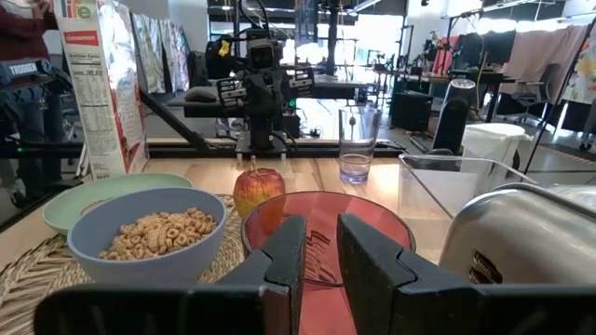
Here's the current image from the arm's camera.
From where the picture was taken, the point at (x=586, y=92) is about 455cm away.
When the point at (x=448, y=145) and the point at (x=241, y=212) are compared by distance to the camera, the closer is the point at (x=241, y=212).
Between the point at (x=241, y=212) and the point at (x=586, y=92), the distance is 623cm.
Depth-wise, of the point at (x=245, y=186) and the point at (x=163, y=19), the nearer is the point at (x=245, y=186).
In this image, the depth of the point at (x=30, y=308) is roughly 29cm.
